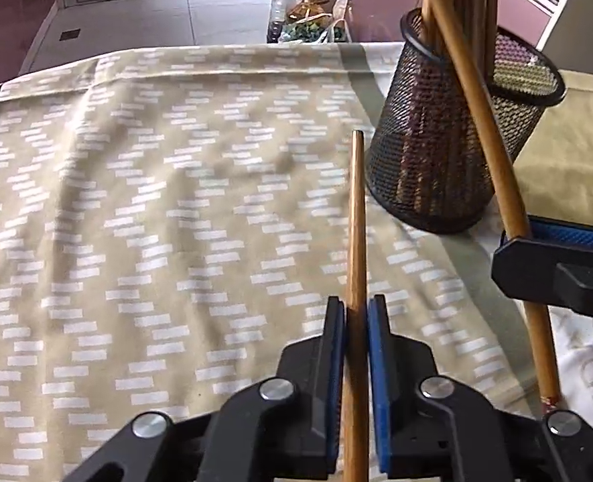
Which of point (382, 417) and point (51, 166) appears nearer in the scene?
point (382, 417)

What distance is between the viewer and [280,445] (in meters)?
0.074

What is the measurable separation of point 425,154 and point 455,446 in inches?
6.09

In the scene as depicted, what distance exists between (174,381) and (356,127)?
19.7cm

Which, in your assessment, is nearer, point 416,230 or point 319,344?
point 319,344

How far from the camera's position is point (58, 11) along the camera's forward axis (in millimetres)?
1771

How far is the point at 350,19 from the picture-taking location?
4.347 ft

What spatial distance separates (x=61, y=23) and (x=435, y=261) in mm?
2290

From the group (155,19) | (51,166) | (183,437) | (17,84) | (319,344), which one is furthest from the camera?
(155,19)

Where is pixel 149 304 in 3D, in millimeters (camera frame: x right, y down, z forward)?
(-67, 29, 178)

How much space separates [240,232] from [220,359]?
0.067 metres

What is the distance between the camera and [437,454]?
67 mm

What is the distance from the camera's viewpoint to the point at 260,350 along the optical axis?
17.3 cm

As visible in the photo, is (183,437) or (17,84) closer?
(183,437)

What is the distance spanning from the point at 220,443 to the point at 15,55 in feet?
5.820

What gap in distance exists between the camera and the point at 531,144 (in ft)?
0.952

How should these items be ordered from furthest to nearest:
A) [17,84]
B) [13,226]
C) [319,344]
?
[17,84] → [13,226] → [319,344]

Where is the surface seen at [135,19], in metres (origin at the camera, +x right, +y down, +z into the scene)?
(-0.860, -1.084, 1.766)

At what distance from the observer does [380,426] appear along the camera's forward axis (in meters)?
0.078

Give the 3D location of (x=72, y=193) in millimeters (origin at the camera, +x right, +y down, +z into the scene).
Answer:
(-125, -23, 203)

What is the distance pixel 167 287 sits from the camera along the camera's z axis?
18.3cm

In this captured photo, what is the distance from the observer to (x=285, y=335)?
0.178m

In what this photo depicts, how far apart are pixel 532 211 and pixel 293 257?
16.6 cm
